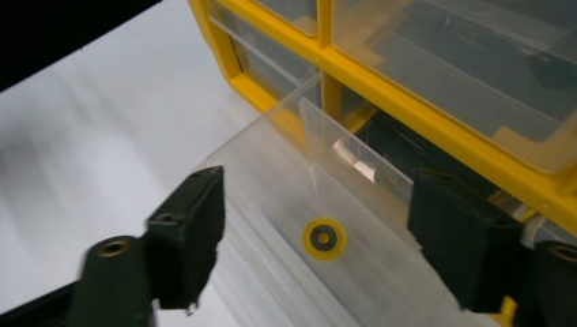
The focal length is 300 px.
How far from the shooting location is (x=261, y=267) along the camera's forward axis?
128mm

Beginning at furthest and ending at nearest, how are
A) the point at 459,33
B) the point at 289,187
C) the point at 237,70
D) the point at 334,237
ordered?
the point at 237,70, the point at 289,187, the point at 334,237, the point at 459,33

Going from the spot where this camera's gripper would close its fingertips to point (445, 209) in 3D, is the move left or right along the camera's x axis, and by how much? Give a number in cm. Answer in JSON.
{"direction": "right", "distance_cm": 3.6}

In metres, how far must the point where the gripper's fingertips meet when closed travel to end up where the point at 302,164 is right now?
0.150

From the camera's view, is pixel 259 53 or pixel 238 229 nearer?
pixel 238 229

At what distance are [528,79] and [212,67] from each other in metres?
0.308

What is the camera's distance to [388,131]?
249mm

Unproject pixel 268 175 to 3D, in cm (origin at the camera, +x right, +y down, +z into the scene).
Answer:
(-1.5, 0.9, 22.3)

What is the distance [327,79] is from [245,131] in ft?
0.191

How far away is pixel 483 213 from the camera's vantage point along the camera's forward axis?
7.2cm

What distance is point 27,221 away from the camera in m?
0.272

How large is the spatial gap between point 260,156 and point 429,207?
11.9 centimetres

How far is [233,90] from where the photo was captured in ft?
0.997

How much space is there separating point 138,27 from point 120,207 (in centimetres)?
26.5

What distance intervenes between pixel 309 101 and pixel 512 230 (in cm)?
12.0

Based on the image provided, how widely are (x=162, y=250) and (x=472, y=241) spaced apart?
0.243 ft

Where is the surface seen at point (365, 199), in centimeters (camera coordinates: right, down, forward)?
(5.8, 2.7, 22.1)

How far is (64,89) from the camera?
1.171 feet

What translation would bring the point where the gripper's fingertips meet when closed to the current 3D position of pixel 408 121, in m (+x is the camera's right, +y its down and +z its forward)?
(0.049, -0.026, 0.029)

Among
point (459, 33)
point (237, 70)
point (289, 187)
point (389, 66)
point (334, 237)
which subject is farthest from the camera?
point (237, 70)

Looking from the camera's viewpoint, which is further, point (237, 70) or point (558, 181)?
point (237, 70)

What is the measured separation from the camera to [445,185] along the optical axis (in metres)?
0.087

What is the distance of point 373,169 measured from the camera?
162 millimetres

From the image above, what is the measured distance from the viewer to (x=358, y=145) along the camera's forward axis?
0.503ft

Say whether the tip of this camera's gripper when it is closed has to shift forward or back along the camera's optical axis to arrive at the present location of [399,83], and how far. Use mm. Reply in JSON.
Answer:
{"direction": "forward", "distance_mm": 24}

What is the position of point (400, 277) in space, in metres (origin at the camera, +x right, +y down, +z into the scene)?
(0.080, 0.081, 0.208)

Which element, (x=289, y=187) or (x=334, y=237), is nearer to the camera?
(x=334, y=237)
